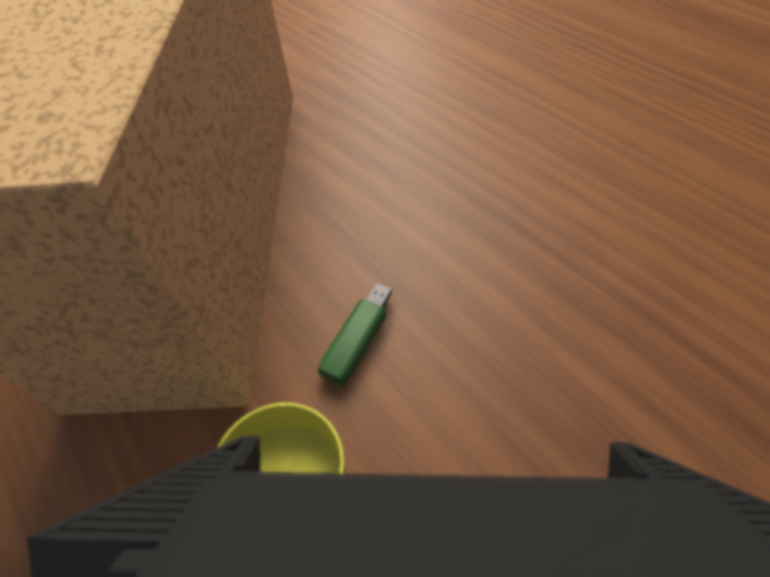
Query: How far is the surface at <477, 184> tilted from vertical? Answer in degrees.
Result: 90°
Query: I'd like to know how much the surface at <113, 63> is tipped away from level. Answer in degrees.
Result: 0°
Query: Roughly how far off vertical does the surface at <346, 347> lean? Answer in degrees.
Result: 89°
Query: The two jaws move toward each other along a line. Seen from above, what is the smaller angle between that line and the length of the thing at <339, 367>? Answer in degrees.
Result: 64°
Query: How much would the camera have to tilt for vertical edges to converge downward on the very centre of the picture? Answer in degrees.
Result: 36°
